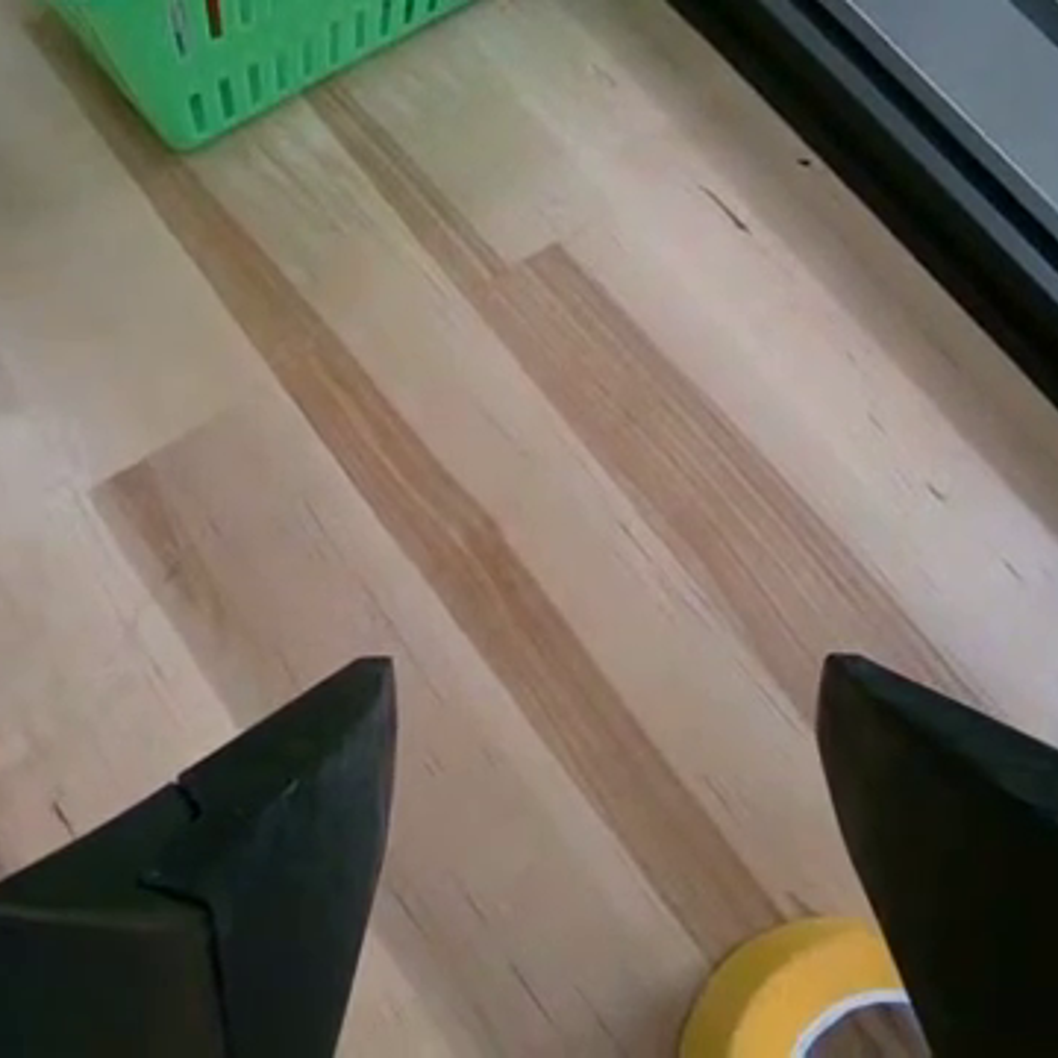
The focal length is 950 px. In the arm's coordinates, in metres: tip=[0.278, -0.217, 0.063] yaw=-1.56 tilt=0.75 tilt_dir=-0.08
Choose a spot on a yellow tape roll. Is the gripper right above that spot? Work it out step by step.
Yellow tape roll: at (809, 994)
Where the gripper would land: (554, 778)
Error right in the image ≈ 0.040 m
Error up in the image ≈ -0.035 m
Image right, in the arm's axes = (cos(yaw), sin(yaw)) = (cos(-1.56), sin(-1.56)) = (0.011, -1.000)
Image up, in the arm's axes = (-sin(yaw), cos(yaw)) = (1.000, 0.011)
Move = error right · image right + error up · image up = 0.040 · (0.011, -1.000) + (-0.035) · (1.000, 0.011) = (-0.035, -0.040) m
Goal = tip + move = (0.278, -0.217) + (-0.035, -0.040) = (0.243, -0.257) m
Distance to move = √((-0.035)² + (-0.040)²) = 0.053 m
Lined up (within 0.02 m)? 0.053 ≥ 0.02, so no
